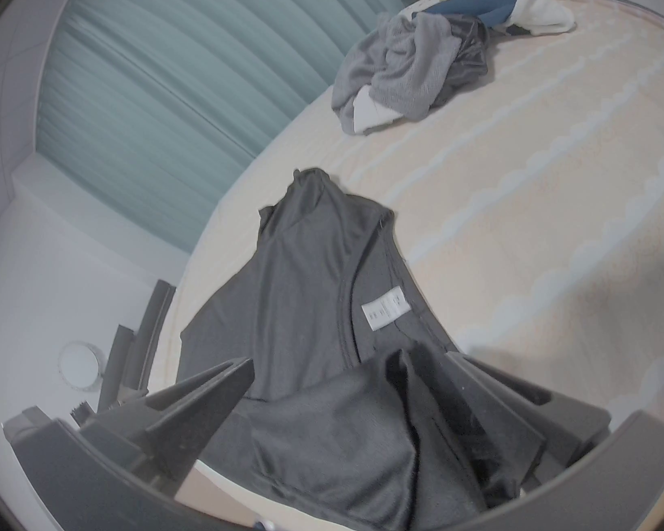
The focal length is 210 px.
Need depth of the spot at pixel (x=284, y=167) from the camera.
Roughly 55.3 centimeters from the viewpoint.
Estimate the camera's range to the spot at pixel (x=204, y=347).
The depth is 36.3 centimeters.
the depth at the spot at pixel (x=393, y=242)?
17.1 centimeters or so.
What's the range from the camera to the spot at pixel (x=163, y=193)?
Estimated at 166.3 centimeters.
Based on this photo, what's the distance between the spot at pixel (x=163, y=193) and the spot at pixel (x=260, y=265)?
Approximately 215.2 centimeters.
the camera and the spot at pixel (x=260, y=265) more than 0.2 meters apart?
yes
